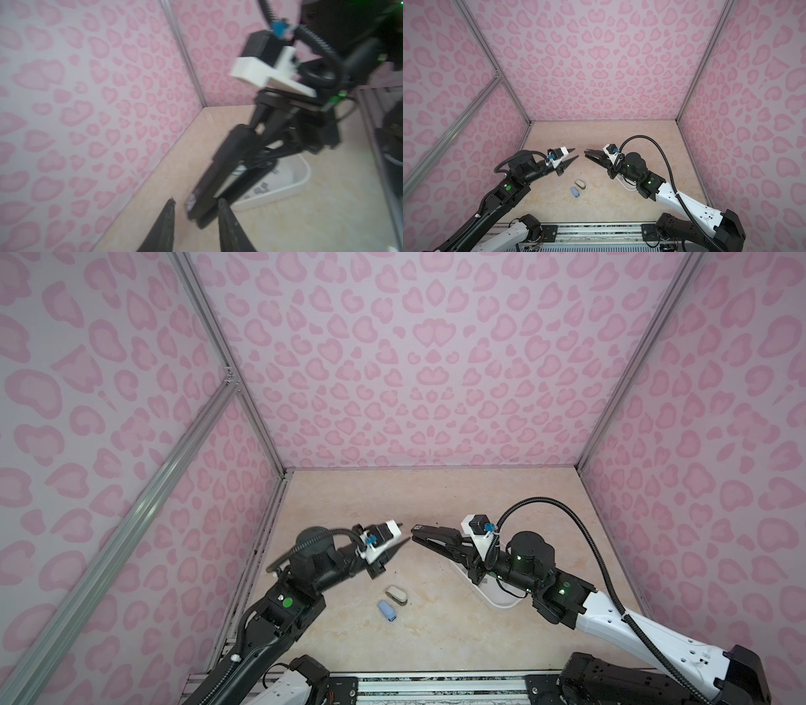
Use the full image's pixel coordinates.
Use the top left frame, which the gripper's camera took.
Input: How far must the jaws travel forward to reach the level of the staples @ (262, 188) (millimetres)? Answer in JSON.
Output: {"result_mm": 228}
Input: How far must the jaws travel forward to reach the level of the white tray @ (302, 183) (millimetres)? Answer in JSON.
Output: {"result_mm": 182}
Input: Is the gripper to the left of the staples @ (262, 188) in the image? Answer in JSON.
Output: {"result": true}
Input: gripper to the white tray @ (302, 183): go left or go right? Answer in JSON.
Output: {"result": "right"}
